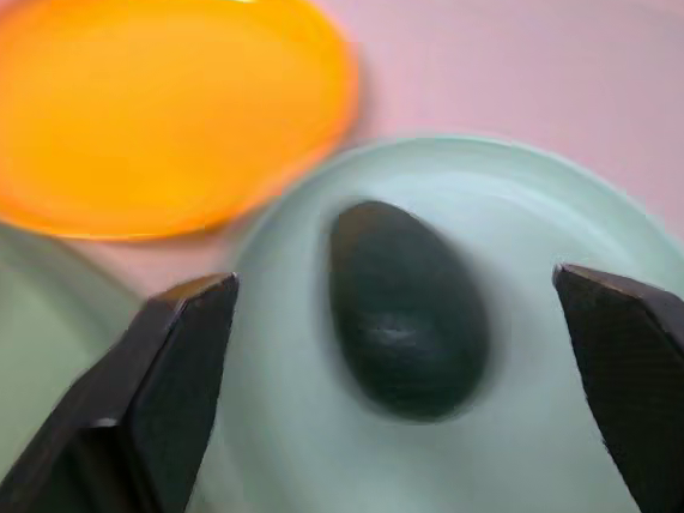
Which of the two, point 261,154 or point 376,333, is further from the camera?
point 261,154

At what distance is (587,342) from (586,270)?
0.015m

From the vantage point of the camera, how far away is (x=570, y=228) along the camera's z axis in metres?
0.203

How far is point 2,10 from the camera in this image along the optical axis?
0.273 meters

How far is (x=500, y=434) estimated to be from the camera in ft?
0.516

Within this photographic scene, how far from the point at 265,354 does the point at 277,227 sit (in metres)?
0.052

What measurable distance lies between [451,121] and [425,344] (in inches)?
5.75

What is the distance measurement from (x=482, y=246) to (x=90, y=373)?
0.547 feet

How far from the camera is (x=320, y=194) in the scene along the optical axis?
203 millimetres

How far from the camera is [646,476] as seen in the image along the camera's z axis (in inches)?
2.82

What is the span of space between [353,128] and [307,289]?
98mm

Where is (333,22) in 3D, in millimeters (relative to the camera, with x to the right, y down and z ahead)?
(-5, -146, 291)

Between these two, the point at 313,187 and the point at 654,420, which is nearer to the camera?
the point at 654,420

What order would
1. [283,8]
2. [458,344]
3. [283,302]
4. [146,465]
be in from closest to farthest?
1. [146,465]
2. [458,344]
3. [283,302]
4. [283,8]

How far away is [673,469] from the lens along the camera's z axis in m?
0.066

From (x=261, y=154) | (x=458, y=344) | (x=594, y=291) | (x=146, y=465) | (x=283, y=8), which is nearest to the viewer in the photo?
(x=146, y=465)

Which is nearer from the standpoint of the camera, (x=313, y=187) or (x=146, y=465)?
(x=146, y=465)

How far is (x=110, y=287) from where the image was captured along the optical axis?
191 millimetres

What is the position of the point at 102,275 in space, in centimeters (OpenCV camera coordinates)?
(-9.8, 0.8, 19.4)

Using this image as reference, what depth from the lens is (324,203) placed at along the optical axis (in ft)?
0.664

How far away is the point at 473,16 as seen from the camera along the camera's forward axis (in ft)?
0.983

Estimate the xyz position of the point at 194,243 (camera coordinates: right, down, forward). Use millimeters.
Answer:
(-62, -5, 201)
